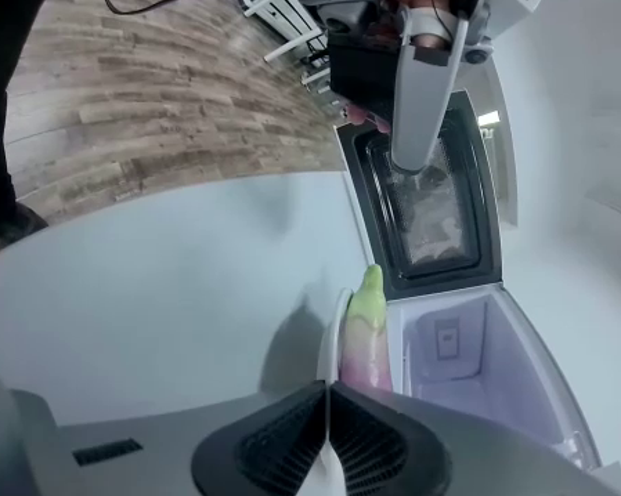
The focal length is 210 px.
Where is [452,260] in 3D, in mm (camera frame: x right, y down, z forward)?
(269, 16, 345)

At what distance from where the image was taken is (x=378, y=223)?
15.05 inches

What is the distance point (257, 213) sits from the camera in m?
0.146

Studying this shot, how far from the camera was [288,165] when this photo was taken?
2.079 metres

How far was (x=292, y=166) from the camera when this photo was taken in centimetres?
215.3

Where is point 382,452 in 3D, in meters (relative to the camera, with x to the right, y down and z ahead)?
(0.026, 0.077, 0.053)

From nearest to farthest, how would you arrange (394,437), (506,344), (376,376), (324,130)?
(394,437)
(376,376)
(506,344)
(324,130)

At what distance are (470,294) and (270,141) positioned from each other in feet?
6.518

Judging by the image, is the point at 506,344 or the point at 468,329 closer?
the point at 506,344

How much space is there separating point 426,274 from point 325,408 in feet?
1.170

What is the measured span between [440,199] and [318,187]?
0.233m

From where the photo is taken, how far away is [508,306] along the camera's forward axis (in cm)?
25.5

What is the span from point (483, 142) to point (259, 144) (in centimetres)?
171.5

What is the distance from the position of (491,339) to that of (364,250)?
0.325m

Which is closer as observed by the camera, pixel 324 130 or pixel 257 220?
pixel 257 220

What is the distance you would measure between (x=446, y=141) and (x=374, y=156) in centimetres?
13.0

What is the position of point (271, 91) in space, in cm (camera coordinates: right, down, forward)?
(-45.1, -174.2, 211.7)

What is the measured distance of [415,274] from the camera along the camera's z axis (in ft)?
1.243

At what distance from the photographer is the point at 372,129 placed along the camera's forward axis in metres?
0.344

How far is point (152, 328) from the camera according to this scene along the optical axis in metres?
0.068

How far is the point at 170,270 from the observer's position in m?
0.081

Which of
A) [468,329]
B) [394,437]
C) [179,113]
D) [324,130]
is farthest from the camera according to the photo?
[324,130]

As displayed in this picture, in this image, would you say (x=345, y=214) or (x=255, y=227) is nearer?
(x=255, y=227)
